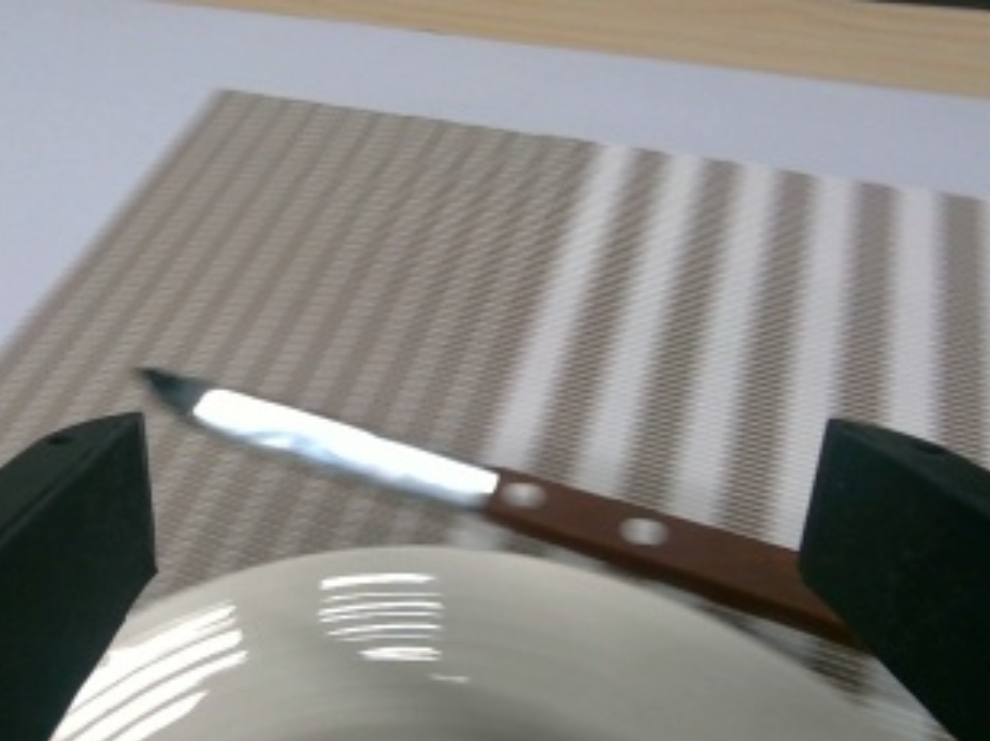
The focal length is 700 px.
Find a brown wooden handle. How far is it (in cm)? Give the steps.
Location: (736, 571)
Edges: (669, 584), (689, 523)
Span in pixels = √((689 − 669)² + (584 − 523)²) = 64 px
True span ≈ 1.4 cm
Distance = focal length × true span / span in pixels = 700 × 1.4 / 64 = 15.3 cm
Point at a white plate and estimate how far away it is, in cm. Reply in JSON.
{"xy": [385, 658], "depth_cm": 13.4}
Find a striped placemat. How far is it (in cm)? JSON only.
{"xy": [598, 314], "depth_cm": 19.9}
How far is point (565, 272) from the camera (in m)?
0.21
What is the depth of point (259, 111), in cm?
26.6
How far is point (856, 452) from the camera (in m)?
0.08
